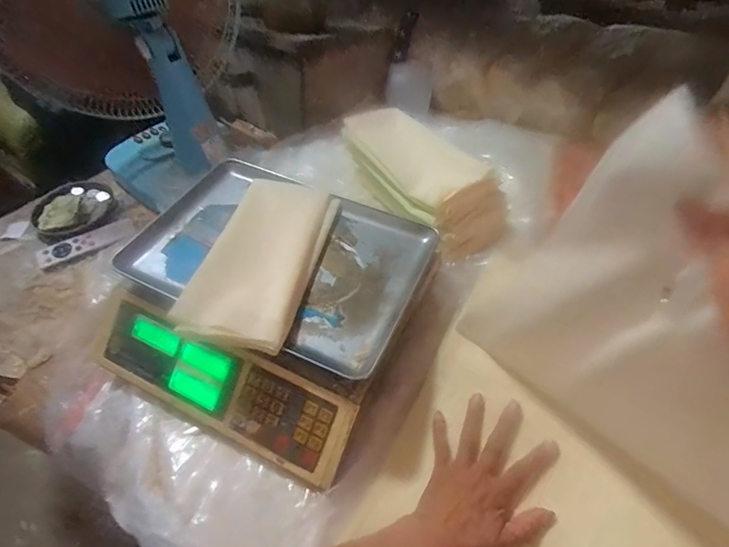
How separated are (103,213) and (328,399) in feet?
1.889

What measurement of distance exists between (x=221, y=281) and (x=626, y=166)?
1.258 feet

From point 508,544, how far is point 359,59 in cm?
83.9

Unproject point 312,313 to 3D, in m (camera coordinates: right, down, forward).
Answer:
(-0.057, 0.044, 0.481)

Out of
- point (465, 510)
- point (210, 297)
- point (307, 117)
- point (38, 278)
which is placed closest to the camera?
point (465, 510)

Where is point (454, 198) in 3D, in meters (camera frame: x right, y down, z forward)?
(0.125, -0.104, 0.604)

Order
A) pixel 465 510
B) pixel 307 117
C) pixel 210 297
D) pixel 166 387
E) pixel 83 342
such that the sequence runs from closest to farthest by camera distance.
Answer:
pixel 465 510 → pixel 210 297 → pixel 166 387 → pixel 83 342 → pixel 307 117

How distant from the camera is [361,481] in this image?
471 millimetres

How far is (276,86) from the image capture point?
34.24 inches

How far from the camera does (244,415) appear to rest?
0.470m

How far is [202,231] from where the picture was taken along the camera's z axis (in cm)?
56.8

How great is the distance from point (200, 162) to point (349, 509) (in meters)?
0.574

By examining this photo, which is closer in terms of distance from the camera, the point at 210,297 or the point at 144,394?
the point at 210,297

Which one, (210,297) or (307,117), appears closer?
(210,297)

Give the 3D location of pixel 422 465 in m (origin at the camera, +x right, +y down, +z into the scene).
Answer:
(0.063, 0.208, 0.473)

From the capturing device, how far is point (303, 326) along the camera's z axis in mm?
470

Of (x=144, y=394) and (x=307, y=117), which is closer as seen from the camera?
(x=144, y=394)

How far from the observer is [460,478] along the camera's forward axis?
1.443 ft

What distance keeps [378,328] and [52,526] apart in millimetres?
889

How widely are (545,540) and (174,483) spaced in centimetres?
37.6

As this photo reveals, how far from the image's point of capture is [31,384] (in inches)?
22.46

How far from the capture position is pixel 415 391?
20.15 inches

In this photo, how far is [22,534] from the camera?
86.4 cm
